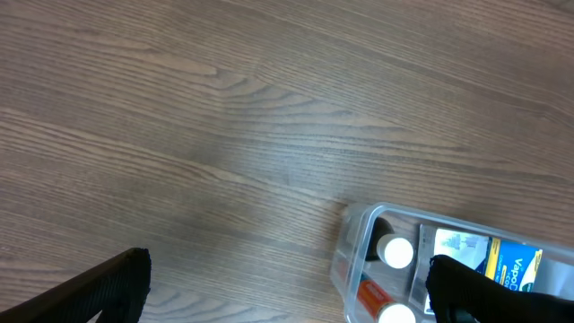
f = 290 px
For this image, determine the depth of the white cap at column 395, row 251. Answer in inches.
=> 11
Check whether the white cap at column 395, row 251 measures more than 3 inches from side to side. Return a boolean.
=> false
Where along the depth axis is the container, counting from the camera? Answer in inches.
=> 16
